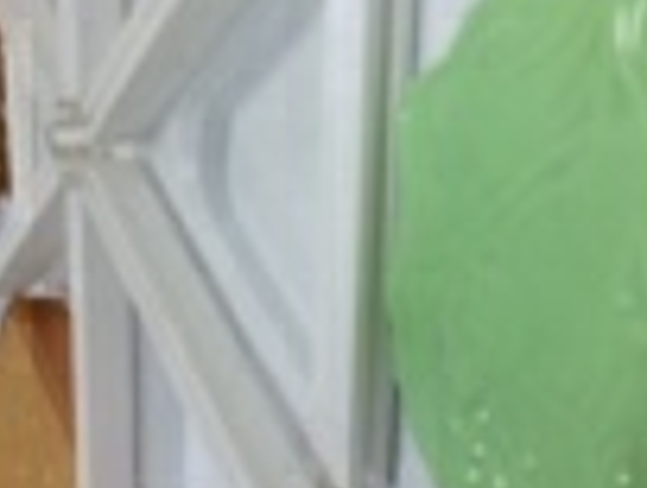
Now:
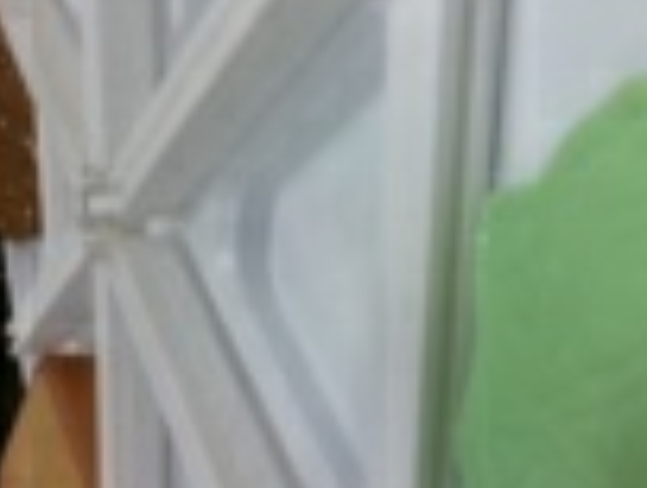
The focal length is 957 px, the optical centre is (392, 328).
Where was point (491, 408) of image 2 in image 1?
[413, 252]
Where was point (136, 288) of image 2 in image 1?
[109, 200]
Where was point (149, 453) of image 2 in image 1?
[119, 361]
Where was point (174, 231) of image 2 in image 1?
[140, 155]
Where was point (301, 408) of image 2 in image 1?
[257, 297]
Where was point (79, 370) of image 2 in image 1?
[48, 310]
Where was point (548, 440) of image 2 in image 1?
[455, 262]
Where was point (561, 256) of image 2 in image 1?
[461, 111]
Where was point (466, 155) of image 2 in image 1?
[390, 48]
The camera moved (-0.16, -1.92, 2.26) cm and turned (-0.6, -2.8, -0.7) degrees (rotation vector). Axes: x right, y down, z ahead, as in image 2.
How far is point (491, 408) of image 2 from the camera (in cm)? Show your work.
Same point in image 1: (413, 252)
Lens distortion: small
Corrected for the turn = (413, 252) rotated by (0.6, 2.8, 0.7) degrees = (461, 242)
Shift in y = 242 - 408 = -166 px
Pixels from centre = 242 - 328 = -86 px
Depth = (focal length * move down - pixels from centre * move ahead) / shift = (957 * (-1.92) - (-86) * 2.26) / (-166) = (-1837.44 - (-194.36)) / (-166) = -1643.08 / (-166) = 9.9 cm
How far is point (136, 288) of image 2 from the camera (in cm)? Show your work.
Same point in image 1: (109, 200)
Lens distortion: small
Corrected for the turn = (109, 200) rotated by (0.6, 2.8, 0.7) degrees = (160, 188)
Shift in y = 188 - 288 = -100 px
Pixels from centre = 188 - 328 = -140 px
Depth = (focal length * move down - pixels from centre * move ahead) / shift = (957 * (-1.92) - (-140) * 2.26) / (-100) = (-1837.44 - (-316.4)) / (-100) = -1521.04 / (-100) = 15.2 cm
